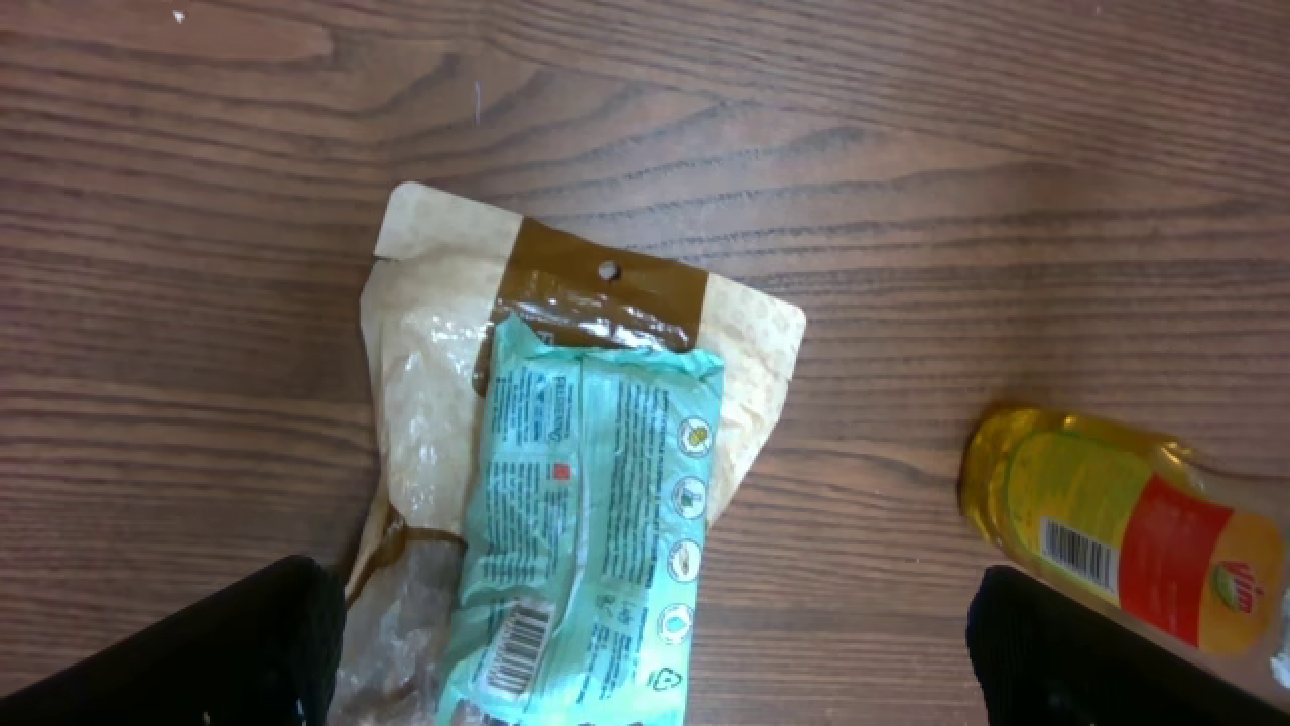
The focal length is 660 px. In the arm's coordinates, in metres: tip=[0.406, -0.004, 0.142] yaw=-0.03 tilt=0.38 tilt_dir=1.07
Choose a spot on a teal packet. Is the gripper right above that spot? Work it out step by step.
Teal packet: at (571, 642)
Where the gripper would land: (581, 432)
Error right in the picture: about -0.004 m
Error up in the picture: about -0.063 m
Picture right, in the arm's axes = (cos(yaw), sin(yaw)) = (cos(-0.03), sin(-0.03)) = (1.000, -0.030)
Picture up, in the arm's axes = (-sin(yaw), cos(yaw)) = (0.030, 1.000)
Move = error right * picture right + error up * picture up = -0.004 * (1.000, -0.030) + (-0.063) * (0.030, 1.000) = (-0.006, -0.063) m
New position = tip + move = (0.406, -0.004) + (-0.006, -0.063) = (0.400, -0.067) m
Length of the move = sqrt((-0.006)^2 + (-0.063)^2) = 0.063 m
Lined up (within 0.02 m)? 0.063 >= 0.02, so no
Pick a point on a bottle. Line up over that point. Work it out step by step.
Bottle: at (1095, 497)
Where the gripper would land: (581, 432)
Error right in the picture: about 0.173 m
Error up in the picture: about -0.026 m
Picture right, in the arm's axes = (cos(yaw), sin(yaw)) = (cos(-0.03), sin(-0.03)) = (1.000, -0.030)
Picture up, in the arm's axes = (-sin(yaw), cos(yaw)) = (0.030, 1.000)
Move = error right * picture right + error up * picture up = 0.173 * (1.000, -0.030) + (-0.026) * (0.030, 1.000) = (0.172, -0.031) m
New position = tip + move = (0.406, -0.004) + (0.172, -0.031) = (0.578, -0.035) m
Length of the move = sqrt(0.172^2 + (-0.031)^2) = 0.175 m
Lined up before moving (within 0.02 m)? 0.175 >= 0.02, so no
